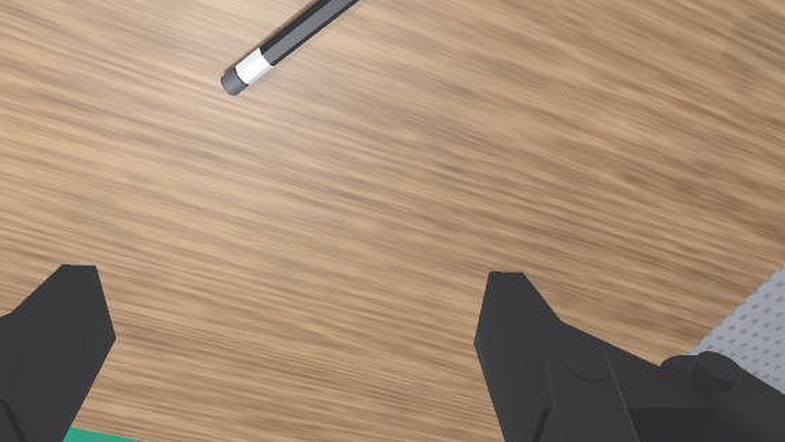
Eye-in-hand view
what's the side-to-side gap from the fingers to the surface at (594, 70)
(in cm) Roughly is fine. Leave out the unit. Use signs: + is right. +13
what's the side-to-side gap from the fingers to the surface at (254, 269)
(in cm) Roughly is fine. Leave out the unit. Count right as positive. -4
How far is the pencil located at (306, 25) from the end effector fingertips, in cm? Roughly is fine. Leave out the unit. 18
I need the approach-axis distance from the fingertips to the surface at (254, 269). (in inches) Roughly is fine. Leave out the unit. 8
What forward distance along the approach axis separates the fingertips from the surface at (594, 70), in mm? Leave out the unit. 197
